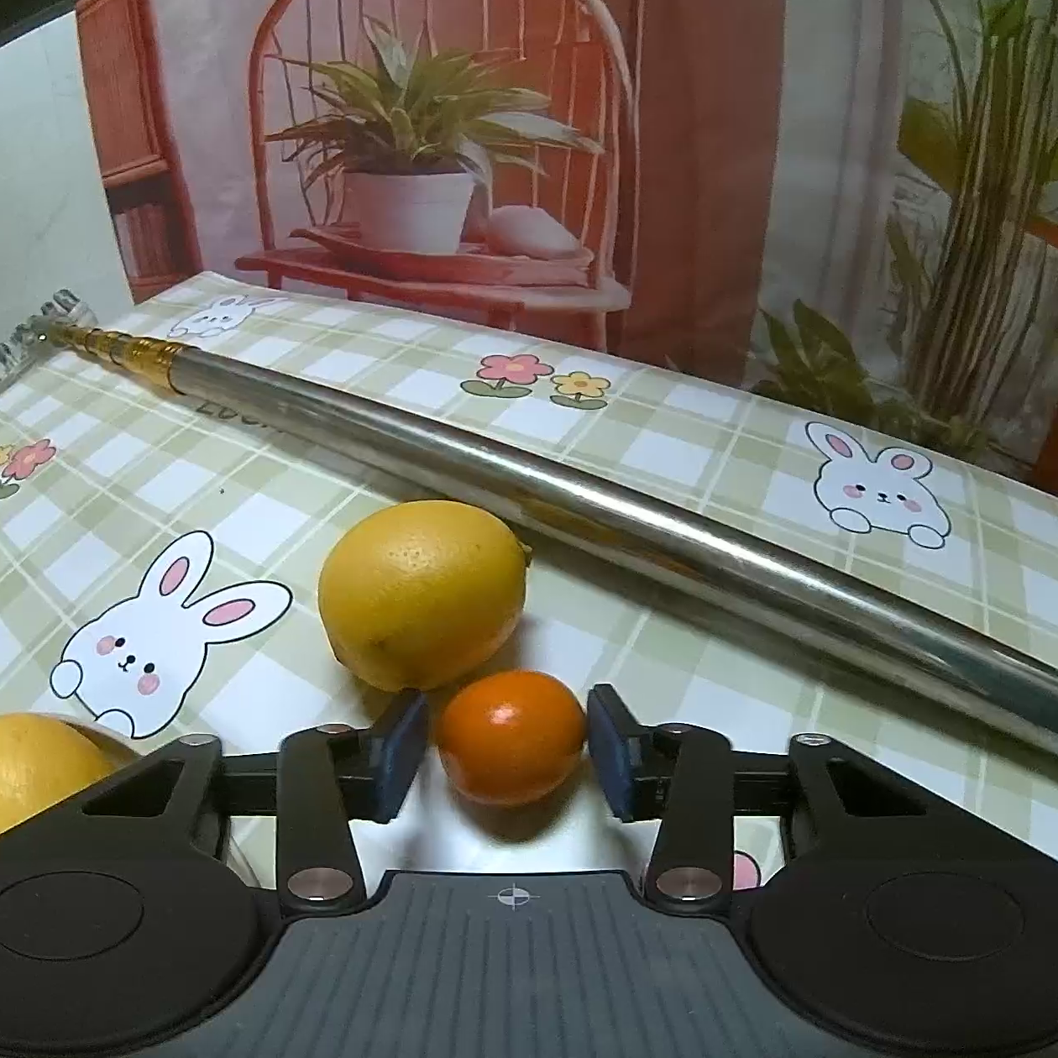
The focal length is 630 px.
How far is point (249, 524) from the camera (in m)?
0.249
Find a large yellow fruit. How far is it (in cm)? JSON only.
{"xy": [425, 582], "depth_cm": 16.1}
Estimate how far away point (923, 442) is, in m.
0.444
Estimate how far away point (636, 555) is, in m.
0.205
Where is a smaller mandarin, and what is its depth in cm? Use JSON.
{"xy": [509, 737], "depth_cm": 14.0}
